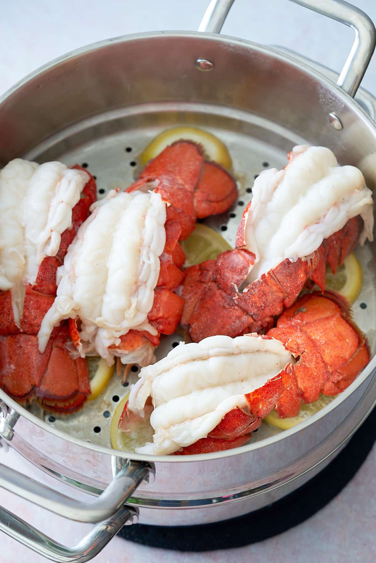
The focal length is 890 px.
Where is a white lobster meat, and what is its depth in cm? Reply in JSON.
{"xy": [111, 274], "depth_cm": 50.2}
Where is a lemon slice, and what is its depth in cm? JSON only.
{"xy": [189, 135], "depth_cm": 59.8}
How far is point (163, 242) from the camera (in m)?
0.51
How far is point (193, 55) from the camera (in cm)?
55.9
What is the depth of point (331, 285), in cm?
55.7
